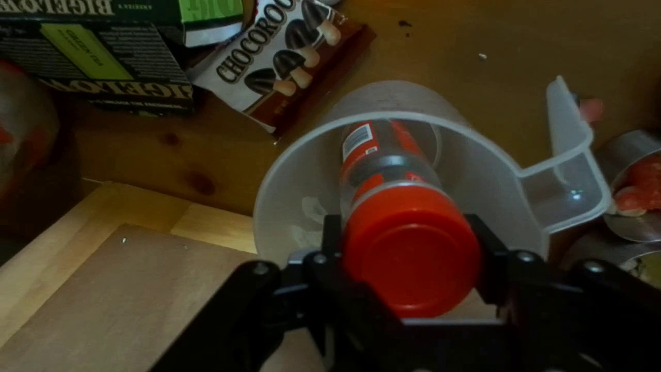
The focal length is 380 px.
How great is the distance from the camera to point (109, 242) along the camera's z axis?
0.881 feet

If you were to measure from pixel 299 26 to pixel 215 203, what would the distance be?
0.557 ft

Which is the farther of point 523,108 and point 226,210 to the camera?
point 226,210

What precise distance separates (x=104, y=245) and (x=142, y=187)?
0.236ft

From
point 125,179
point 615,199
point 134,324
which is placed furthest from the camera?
point 125,179

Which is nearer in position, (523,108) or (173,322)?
(173,322)

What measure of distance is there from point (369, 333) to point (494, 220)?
0.15 m

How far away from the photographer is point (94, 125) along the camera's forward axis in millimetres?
301

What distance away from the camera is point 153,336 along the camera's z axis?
8.53 inches

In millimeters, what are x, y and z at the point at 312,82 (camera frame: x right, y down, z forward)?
(-14, -72, 256)

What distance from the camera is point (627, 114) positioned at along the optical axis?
256 mm

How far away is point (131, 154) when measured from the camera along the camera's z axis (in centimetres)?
31.0

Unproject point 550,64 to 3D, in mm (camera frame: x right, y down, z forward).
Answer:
(141, -81, 246)

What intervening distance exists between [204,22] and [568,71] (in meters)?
0.23

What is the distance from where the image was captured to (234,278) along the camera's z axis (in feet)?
0.37

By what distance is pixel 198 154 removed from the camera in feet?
0.99

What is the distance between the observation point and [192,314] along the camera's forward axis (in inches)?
9.15

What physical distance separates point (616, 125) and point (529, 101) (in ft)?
0.20

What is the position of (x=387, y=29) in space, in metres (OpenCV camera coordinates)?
(0.035, -0.103, 0.246)

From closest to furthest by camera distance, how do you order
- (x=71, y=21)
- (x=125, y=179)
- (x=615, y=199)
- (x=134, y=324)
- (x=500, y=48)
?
(x=71, y=21) → (x=134, y=324) → (x=500, y=48) → (x=615, y=199) → (x=125, y=179)

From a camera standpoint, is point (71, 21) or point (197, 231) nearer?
point (71, 21)

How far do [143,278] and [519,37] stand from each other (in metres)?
0.29

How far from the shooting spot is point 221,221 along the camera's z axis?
0.31 metres
